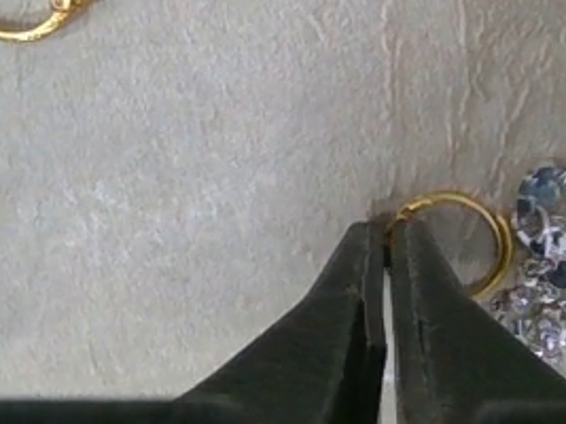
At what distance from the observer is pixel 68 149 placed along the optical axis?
0.503 feet

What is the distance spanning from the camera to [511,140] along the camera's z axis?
0.140 metres

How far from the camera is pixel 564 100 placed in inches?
5.35

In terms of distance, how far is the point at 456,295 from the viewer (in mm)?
108

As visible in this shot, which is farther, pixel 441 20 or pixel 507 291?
pixel 507 291

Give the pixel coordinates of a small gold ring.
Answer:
(461, 238)

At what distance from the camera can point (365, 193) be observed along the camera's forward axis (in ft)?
0.489

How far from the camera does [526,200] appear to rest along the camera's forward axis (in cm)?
14.5

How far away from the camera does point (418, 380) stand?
0.278 ft

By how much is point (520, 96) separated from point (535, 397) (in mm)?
69

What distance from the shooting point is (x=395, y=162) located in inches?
5.72

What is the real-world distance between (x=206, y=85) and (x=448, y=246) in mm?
47

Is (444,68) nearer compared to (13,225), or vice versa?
(444,68)

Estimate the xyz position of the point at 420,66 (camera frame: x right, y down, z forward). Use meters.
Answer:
(0.021, -0.022, 0.137)

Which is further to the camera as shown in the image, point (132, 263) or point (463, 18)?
point (132, 263)

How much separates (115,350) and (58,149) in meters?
0.040

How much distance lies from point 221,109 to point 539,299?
0.203 feet

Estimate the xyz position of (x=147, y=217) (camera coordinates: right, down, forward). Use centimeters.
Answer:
(-2.2, 0.1, 15.8)
